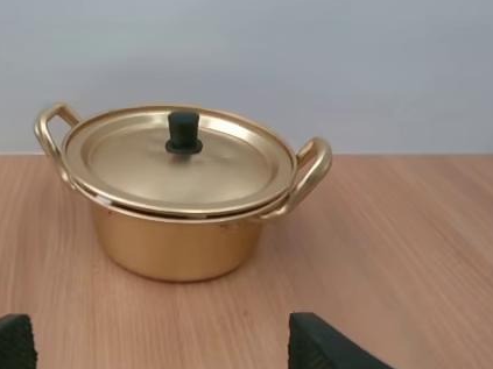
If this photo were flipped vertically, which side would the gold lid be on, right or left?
Left
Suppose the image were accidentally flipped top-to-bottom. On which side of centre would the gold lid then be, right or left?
Left
